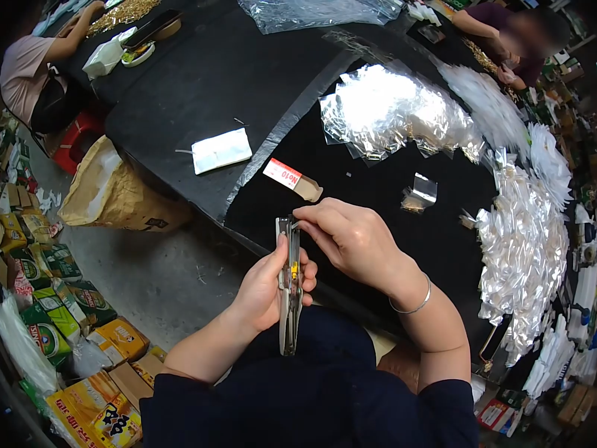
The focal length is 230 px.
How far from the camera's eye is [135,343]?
75.2 cm

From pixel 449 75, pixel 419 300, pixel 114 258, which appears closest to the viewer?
pixel 419 300

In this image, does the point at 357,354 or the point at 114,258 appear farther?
the point at 114,258

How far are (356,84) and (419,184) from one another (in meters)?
0.221

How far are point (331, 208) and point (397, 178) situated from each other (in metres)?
0.220

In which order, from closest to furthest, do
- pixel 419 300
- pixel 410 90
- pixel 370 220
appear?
pixel 370 220, pixel 419 300, pixel 410 90

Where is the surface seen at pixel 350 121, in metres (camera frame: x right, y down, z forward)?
(0.089, -0.179, 0.361)

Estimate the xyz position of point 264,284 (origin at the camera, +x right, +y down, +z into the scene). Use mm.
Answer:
(-40, 69, 257)

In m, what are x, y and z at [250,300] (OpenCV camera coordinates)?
(-0.057, 0.088, 0.252)

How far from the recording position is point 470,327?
37.4 centimetres

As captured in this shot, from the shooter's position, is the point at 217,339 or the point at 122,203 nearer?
the point at 217,339

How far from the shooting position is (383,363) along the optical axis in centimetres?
83.6

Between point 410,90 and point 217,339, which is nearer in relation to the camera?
point 217,339

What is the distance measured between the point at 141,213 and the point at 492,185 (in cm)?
104.6

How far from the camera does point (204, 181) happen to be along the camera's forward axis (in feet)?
1.074

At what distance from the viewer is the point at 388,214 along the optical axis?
364mm

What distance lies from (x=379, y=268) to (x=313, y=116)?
279 millimetres

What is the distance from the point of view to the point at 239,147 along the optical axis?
326 mm

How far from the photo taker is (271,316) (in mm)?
269

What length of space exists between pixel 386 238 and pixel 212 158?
0.266 meters

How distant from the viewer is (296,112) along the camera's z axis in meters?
0.361

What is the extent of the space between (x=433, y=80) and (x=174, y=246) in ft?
3.866

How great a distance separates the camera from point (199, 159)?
0.317 m
